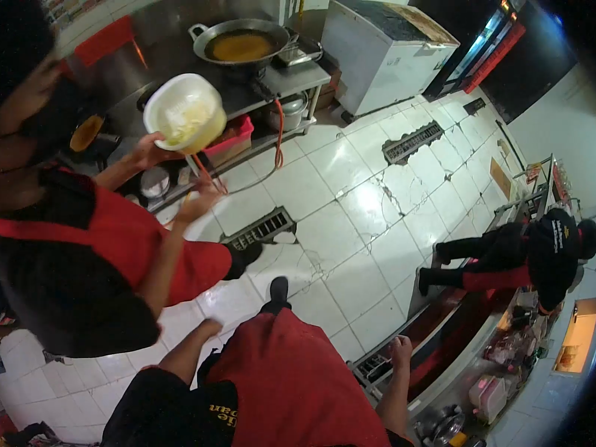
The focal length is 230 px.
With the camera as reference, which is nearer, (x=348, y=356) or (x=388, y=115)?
(x=348, y=356)

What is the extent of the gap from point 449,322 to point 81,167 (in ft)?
7.725

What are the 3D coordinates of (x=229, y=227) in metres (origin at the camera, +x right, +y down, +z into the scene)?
(-0.468, 0.030, 1.531)

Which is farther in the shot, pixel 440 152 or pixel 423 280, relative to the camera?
pixel 440 152

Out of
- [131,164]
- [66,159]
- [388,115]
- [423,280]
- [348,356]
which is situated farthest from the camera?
[388,115]

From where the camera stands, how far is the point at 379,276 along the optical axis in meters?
1.600

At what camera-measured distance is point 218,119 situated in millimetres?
501

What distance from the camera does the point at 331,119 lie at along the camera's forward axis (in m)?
1.806

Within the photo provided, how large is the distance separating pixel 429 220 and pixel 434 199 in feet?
0.749

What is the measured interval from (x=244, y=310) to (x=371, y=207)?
118.0 cm

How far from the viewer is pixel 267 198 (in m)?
1.583

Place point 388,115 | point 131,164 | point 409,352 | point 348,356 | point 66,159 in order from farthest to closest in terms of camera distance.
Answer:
point 388,115 → point 348,356 → point 66,159 → point 409,352 → point 131,164

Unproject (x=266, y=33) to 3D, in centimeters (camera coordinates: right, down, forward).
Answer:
(-12.8, -99.1, 88.7)

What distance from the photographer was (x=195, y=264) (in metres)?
0.670

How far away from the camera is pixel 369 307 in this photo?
1522 mm

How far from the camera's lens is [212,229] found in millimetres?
1489

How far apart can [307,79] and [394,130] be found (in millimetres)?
1141

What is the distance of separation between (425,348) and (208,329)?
119.2cm

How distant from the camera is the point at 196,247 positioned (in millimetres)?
753

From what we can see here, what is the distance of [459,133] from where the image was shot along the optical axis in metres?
2.142

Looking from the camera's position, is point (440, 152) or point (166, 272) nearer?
point (166, 272)

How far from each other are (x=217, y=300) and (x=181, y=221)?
43.27 inches

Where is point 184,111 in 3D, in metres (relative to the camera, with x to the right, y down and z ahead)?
(-0.324, -0.333, 0.556)
